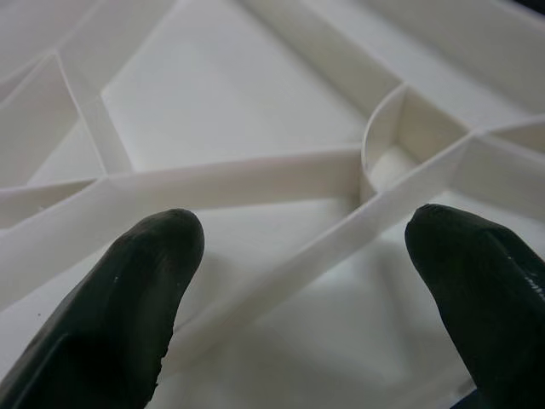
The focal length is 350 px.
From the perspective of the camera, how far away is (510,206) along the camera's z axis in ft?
0.361

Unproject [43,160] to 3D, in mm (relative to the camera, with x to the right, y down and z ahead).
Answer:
(-116, -20, 171)

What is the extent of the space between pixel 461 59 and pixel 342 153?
66 mm

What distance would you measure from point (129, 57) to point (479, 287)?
0.194m

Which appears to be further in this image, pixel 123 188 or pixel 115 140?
pixel 115 140

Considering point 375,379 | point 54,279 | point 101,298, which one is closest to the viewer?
point 101,298

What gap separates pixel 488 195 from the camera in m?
0.112

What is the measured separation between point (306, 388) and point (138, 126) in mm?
135

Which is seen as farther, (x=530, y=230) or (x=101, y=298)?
(x=530, y=230)

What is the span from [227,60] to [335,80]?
56 millimetres

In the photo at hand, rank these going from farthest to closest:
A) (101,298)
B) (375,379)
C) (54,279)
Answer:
(54,279) → (375,379) → (101,298)

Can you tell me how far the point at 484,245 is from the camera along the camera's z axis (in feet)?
0.224

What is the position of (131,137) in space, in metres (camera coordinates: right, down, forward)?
(-0.070, -0.030, 0.164)

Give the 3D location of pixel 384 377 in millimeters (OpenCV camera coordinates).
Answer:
(31, 51, 101)

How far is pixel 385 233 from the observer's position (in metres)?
0.118

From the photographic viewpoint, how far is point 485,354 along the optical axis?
0.067 m

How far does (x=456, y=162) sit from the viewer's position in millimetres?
109

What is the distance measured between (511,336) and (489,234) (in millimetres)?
19

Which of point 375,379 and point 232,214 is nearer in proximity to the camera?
point 375,379

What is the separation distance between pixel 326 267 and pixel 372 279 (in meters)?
0.015

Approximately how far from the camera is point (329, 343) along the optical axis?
0.108 meters

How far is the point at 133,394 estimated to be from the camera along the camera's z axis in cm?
6.3

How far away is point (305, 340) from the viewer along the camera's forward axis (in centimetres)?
11.0
